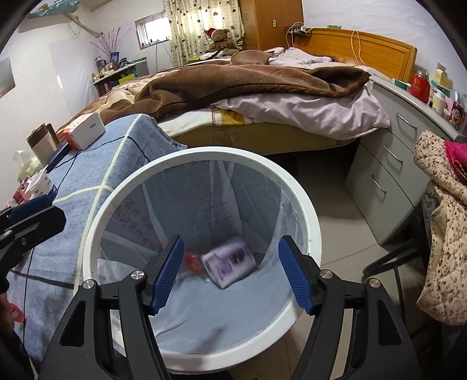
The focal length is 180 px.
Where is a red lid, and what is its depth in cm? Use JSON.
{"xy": [193, 262], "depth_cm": 27.2}
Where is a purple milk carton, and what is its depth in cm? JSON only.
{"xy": [229, 263], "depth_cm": 25.3}
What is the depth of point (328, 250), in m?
0.60
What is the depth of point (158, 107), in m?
0.59
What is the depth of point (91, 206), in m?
0.20
